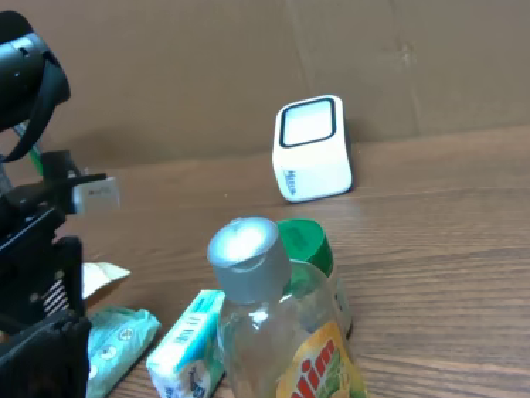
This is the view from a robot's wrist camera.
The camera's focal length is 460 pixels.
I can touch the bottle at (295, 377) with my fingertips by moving 1.7 cm left, 9.3 cm down and 7.0 cm forward.
